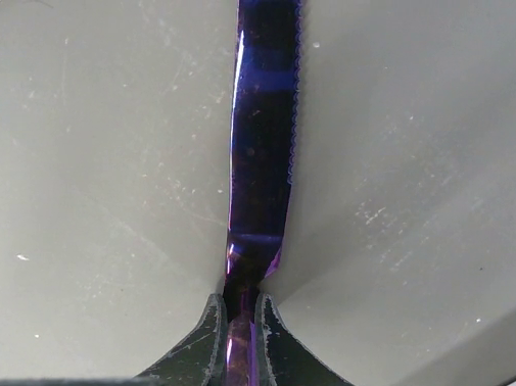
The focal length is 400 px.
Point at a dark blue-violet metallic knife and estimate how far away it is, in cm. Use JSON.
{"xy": [268, 22], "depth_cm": 10.5}
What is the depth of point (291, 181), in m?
0.125
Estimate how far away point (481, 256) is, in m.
0.130
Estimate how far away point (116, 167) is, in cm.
13.3
